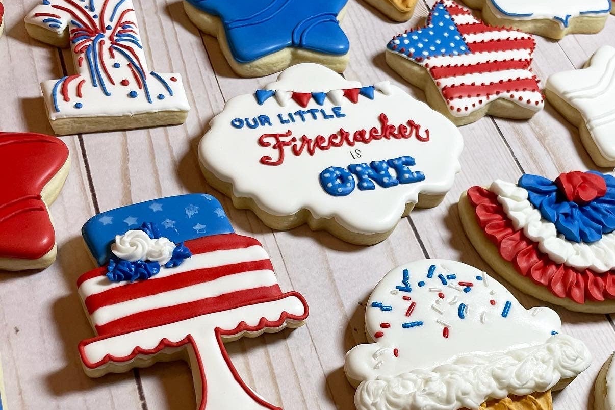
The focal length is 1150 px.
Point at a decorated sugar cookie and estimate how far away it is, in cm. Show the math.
Position in the image: (331, 154)
Edges: (199, 145), (457, 162)
Size in the image = sqrt((457 - 199)**2 + (162 - 145)**2) = 259 px
Real size ~ 10.8 cm
Distance from the camera = focal length * real size / size in the image = 1150 * 10.8 / 259 = 48.0 cm
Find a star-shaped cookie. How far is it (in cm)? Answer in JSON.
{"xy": [272, 17], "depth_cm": 51.4}
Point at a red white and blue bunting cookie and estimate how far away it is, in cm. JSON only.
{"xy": [579, 236], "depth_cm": 47.4}
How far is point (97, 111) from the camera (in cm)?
47.1
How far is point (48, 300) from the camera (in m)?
0.43
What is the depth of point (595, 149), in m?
0.52
